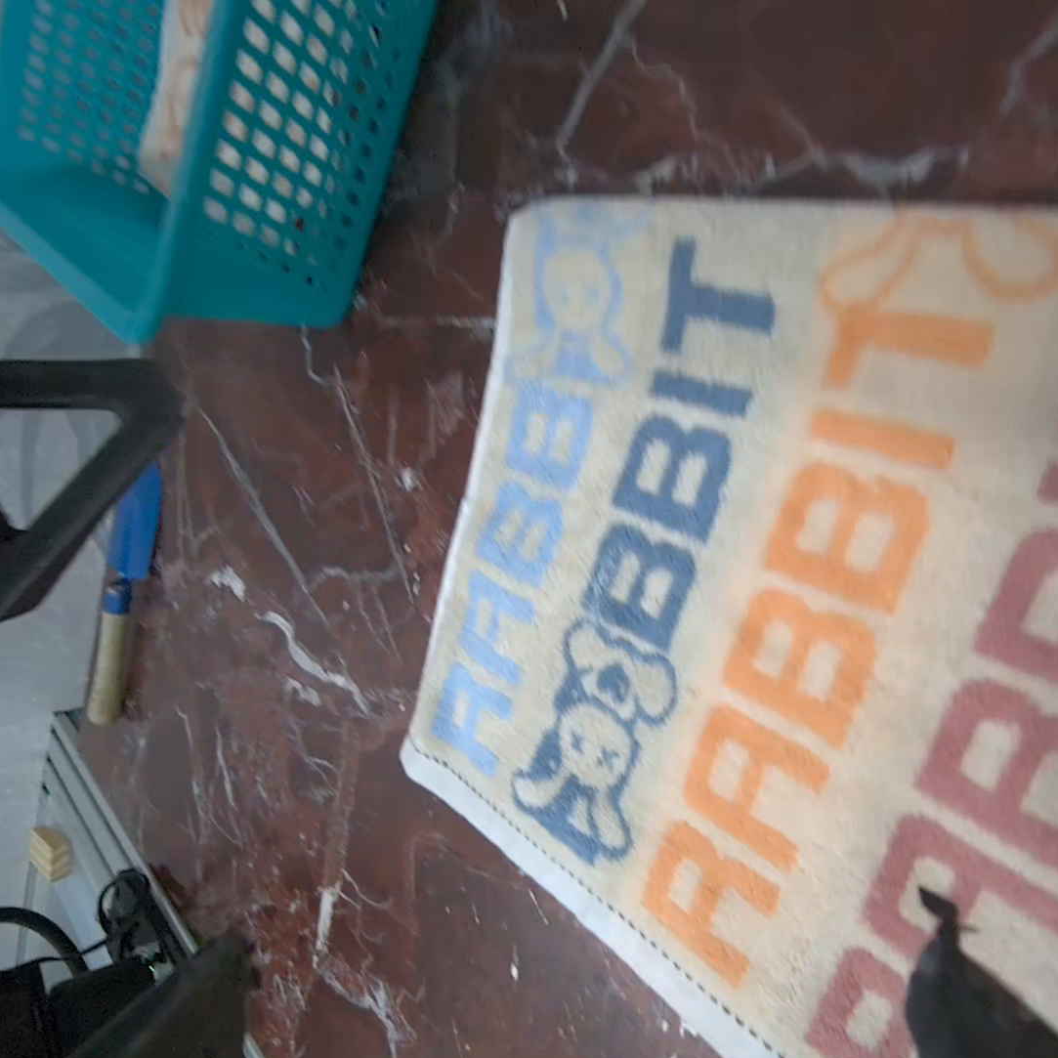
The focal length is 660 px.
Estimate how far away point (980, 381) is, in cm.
17.7
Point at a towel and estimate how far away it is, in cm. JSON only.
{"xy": [935, 506], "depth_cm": 18.3}
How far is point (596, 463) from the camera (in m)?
0.254
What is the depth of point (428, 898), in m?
0.318
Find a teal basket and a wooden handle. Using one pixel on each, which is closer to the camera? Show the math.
Teal basket: pixel (251, 246), depth ≈ 30.1 cm
Wooden handle: pixel (114, 624), depth ≈ 52.5 cm
Depths: 30.1 < 52.5
Answer: teal basket
